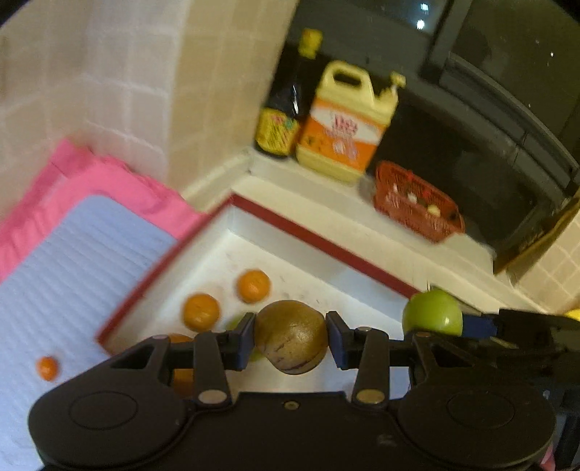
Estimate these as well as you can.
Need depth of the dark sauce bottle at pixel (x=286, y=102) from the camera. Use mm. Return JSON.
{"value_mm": 451}
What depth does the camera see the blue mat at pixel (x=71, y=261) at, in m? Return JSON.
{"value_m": 0.258}
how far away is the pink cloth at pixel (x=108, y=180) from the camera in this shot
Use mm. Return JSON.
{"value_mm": 301}
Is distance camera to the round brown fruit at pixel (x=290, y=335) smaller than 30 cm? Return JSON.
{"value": true}
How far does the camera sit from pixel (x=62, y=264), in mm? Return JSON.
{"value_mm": 250}
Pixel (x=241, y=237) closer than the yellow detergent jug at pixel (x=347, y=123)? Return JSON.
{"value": true}
